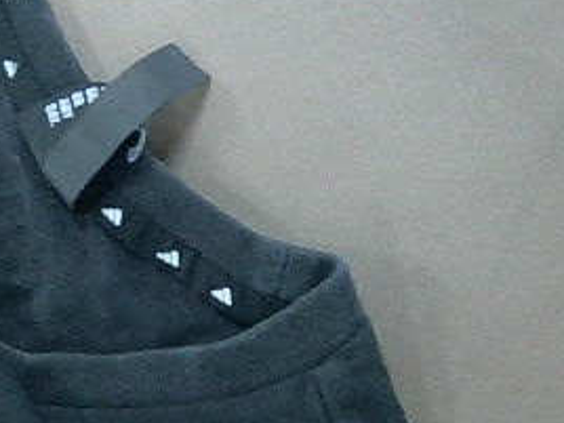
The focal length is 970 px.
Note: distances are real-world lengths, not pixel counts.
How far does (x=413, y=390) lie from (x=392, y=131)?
0.220 ft

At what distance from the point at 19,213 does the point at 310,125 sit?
3.46 inches

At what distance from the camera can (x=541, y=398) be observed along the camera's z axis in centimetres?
24.2

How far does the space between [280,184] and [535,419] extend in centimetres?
8.7

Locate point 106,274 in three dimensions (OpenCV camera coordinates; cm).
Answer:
(-4.8, 1.7, 26.5)

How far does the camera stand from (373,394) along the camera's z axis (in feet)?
0.785

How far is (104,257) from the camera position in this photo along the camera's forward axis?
26.5 centimetres

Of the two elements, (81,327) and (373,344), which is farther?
(81,327)

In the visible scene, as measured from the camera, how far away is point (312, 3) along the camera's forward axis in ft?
0.889

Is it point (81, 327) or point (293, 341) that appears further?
point (81, 327)

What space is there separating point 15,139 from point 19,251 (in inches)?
1.31

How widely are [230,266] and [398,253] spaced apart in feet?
0.143

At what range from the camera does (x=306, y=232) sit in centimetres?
26.1

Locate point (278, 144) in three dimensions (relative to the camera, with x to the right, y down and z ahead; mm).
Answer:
(-1, -18, 266)

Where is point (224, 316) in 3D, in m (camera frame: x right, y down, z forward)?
(-0.015, 0.028, 0.259)

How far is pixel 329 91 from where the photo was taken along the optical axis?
0.266m

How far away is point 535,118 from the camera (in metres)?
0.254

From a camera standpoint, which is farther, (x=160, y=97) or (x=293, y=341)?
(x=160, y=97)

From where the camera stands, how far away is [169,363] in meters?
0.255

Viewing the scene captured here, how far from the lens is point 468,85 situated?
259 millimetres

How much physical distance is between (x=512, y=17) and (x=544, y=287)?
0.070 m
